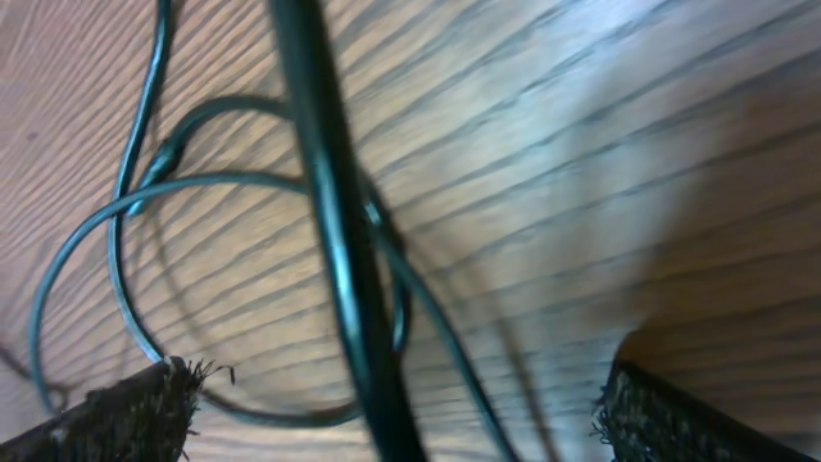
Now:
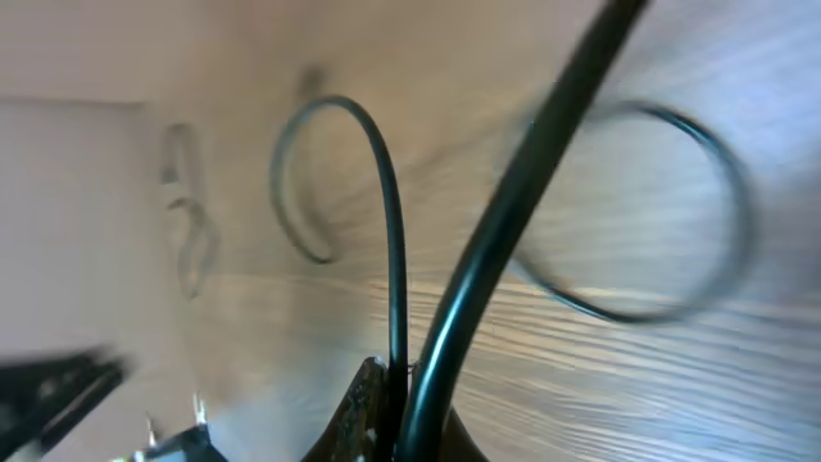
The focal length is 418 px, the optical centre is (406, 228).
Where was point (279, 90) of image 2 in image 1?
out of view
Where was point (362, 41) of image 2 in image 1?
out of view
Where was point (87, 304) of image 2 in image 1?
out of view
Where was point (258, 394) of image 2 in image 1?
out of view
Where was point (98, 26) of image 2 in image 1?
out of view
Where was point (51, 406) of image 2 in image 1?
out of view
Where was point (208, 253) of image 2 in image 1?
out of view
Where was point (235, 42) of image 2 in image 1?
out of view
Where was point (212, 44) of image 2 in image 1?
out of view
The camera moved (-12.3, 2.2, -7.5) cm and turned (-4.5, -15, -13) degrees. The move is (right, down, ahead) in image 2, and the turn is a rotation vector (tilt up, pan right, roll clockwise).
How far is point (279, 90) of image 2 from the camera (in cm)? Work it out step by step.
Same point in image 1: out of view, so can't triangulate
Depth by eye ≈ 48.5 cm
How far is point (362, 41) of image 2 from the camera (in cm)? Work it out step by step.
Same point in image 1: out of view, so can't triangulate
Depth by eye ≈ 36.3 cm
